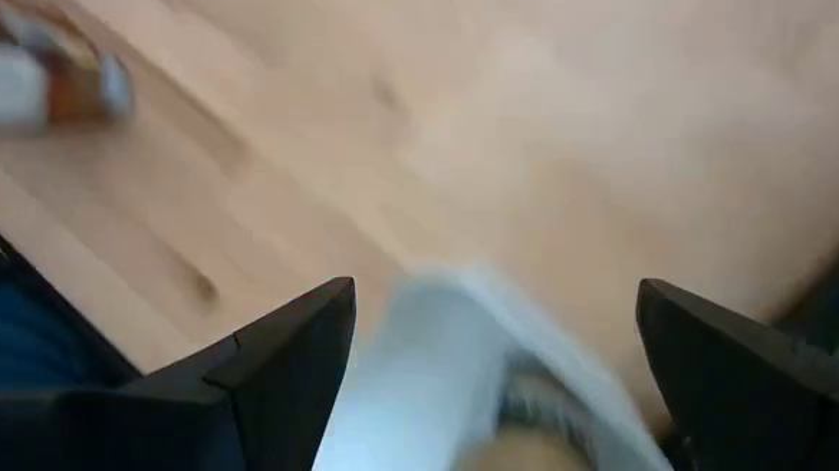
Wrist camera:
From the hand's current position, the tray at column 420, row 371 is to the left.
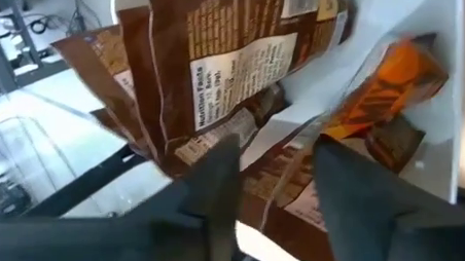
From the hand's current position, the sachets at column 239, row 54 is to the left.
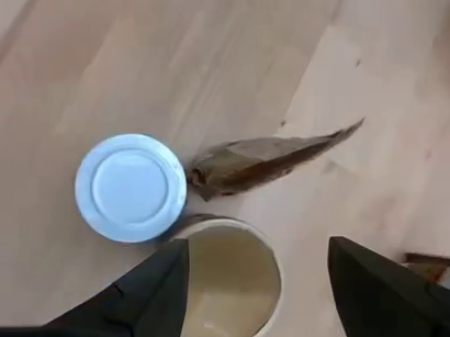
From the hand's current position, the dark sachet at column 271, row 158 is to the right.
